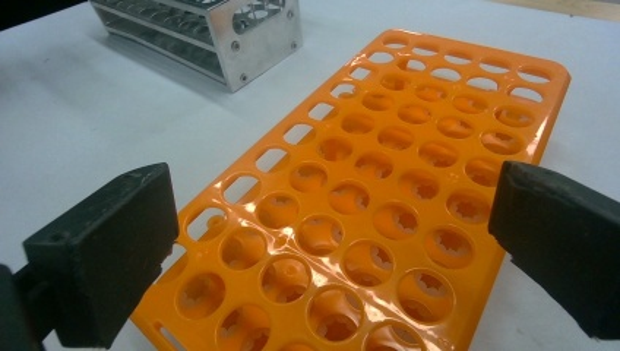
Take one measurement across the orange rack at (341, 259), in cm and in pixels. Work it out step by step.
Actual size ≈ 12.2 cm
Edge pixels: (239, 161), (501, 261)
Size in the image = √((501 − 239)² + (261 − 161)²) = 280 px
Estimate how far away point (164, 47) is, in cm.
32.9
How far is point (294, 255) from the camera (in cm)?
12.5
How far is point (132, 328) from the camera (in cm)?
16.0
